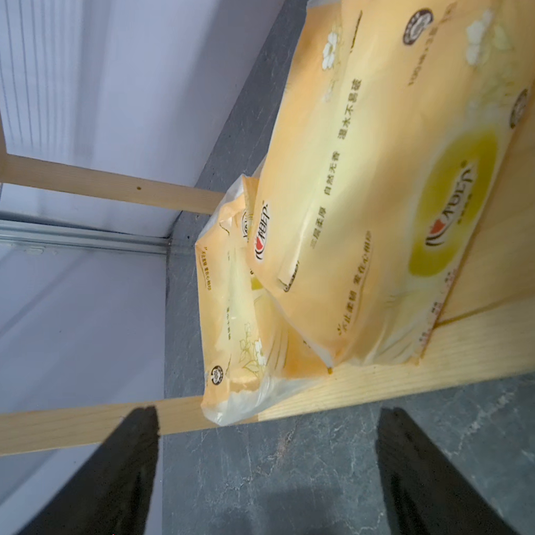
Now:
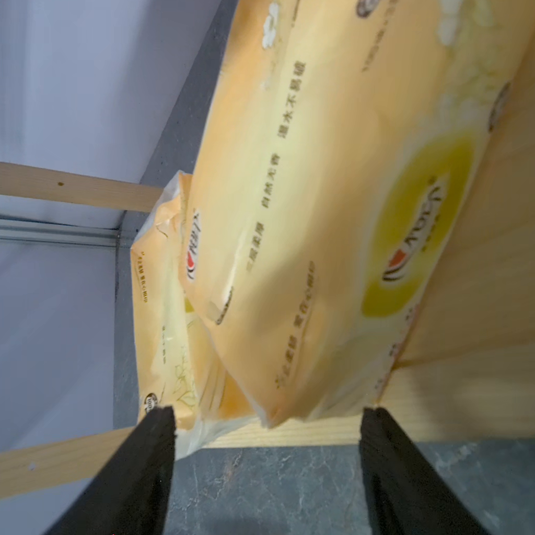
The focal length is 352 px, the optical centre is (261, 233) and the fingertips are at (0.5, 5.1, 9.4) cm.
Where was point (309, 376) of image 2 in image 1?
[367, 321]
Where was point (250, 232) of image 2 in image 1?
[314, 215]
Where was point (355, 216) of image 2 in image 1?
[402, 194]
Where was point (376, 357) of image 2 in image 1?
[421, 312]
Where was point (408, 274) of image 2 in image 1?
[447, 241]
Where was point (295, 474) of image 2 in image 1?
[347, 441]
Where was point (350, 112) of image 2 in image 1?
[401, 112]
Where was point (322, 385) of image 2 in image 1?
[377, 329]
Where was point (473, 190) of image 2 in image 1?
[499, 177]
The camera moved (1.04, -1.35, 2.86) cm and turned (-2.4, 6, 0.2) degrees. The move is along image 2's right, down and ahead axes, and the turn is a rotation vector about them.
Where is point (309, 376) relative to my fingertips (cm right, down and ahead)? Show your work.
Same point in image 1: (367, 321)
Lens distortion: small
With the camera's turn undone = (367, 321) rotated by (2.4, -6, -0.2) degrees = (327, 303)
Shift in y = 303 - 376 = -73 px
Pixels from centre = 303 - 233 = 70 px
Depth = (focal length * move down - pixels from centre * move ahead) / shift = (352 * (-1.35) - 70 * 2.86) / (-73) = (-475.2 - 200.2) / (-73) = -675.4 / (-73) = 9.3 cm
Right of the camera: about 1.3 cm
Down from the camera: about 3.5 cm
From the fingertips = (right, down, depth) - fingertips = (1.3, 3.5, 9.3) - (0.5, 5.1, 9.4) = (0.8, -1.6, -0.1) cm
Would closing now pinch that exact spot? maybe
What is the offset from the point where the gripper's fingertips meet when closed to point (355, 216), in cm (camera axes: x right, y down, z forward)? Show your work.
Same point in image 1: (402, 194)
Lens distortion: small
With the camera's turn undone = (402, 194) rotated by (2.4, -6, -0.2) degrees = (361, 180)
Shift in y = 180 - 216 = -36 px
Pixels from centre = 180 - 233 = -53 px
Depth = (focal length * move down - pixels from centre * move ahead) / shift = (352 * (-1.35) - (-53) * 2.86) / (-36) = (-475.2 - (-151.58)) / (-36) = -323.62 / (-36) = 9.0 cm
Right of the camera = (x - centre x) * depth / focal length = (355 - 261) * 9.0 / 352 = 2.4 cm
Down from the camera = (y - centre y) * depth / focal length = (216 - 233) * 9.0 / 352 = -0.4 cm
From the fingertips = (right, down, depth) - fingertips = (2.4, -0.4, 9.0) - (0.5, 5.1, 9.4) = (1.9, -5.5, -0.4) cm
Would closing now pinch that exact spot? no
